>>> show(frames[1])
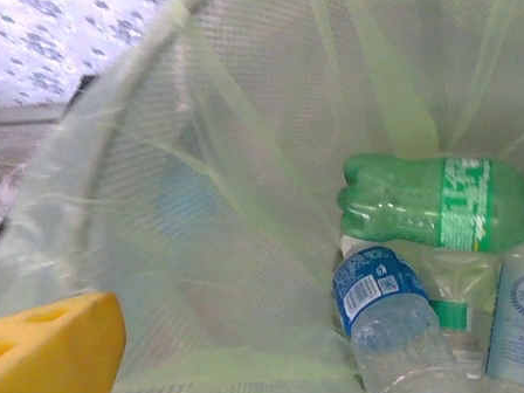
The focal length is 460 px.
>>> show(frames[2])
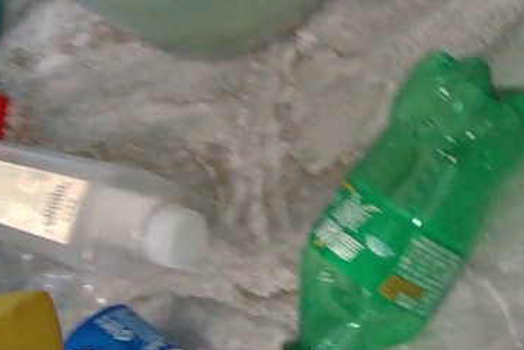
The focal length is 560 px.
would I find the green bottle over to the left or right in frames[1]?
right
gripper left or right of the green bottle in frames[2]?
left
